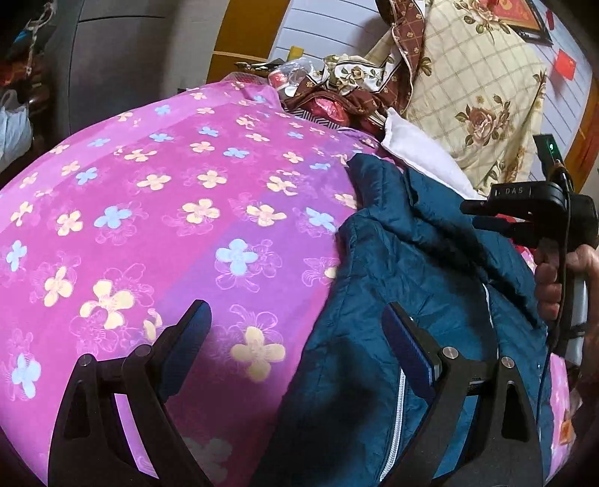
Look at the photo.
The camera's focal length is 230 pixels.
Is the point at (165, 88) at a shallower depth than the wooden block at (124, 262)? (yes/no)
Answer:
This photo doesn't show any wooden block.
need distance the point at (290, 395) to the point at (423, 155)
Answer in a sentence.
Answer:
The vector from the point at (290, 395) to the point at (423, 155) has a length of 70 cm.
The point at (275, 368) vs the teal quilted jacket at (412, 270), which is nearer the lens? Answer in a sentence.
Answer:
Looking at the point at (275, 368) and the teal quilted jacket at (412, 270), the camera sits closer to the point at (275, 368).
